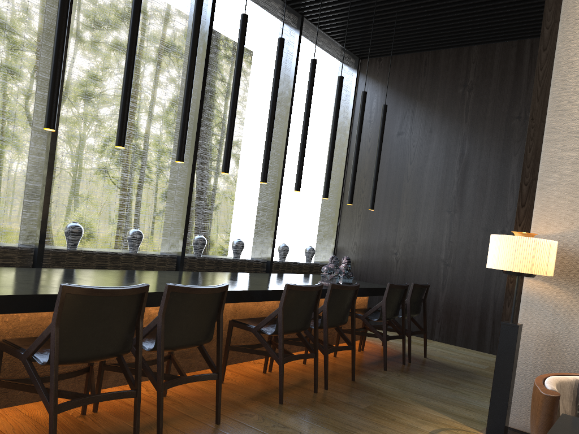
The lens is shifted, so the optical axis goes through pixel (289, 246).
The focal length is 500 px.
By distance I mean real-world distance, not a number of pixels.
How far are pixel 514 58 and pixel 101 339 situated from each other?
606cm

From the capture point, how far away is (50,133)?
13.2ft

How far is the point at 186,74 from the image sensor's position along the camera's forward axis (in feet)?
11.8

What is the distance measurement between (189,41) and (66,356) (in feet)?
12.5

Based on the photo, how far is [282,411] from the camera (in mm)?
3288

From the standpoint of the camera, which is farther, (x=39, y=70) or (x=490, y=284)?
(x=490, y=284)

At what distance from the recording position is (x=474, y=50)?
21.6ft

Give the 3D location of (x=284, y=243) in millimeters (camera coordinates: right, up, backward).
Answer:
(-72, 38, -6723)

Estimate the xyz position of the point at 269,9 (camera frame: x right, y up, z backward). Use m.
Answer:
(-0.24, 2.83, -5.96)

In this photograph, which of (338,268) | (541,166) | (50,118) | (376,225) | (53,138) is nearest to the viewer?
(50,118)

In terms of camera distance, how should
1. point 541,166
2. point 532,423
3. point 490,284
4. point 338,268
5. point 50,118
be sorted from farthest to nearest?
point 490,284 → point 338,268 → point 541,166 → point 50,118 → point 532,423

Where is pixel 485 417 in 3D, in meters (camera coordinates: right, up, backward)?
(1.45, -1.27, -3.70)

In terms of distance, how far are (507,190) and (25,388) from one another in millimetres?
5693

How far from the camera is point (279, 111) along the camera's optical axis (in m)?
6.50

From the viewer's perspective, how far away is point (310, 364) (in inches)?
181

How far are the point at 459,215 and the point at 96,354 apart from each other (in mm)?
5319

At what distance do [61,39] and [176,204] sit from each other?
2614mm

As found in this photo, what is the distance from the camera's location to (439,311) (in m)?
6.65

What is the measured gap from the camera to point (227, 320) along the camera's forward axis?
4.15 m

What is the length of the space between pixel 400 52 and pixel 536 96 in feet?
14.1

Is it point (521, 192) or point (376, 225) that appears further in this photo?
point (376, 225)

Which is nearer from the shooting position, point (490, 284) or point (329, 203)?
point (490, 284)

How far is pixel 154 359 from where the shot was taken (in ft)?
10.1
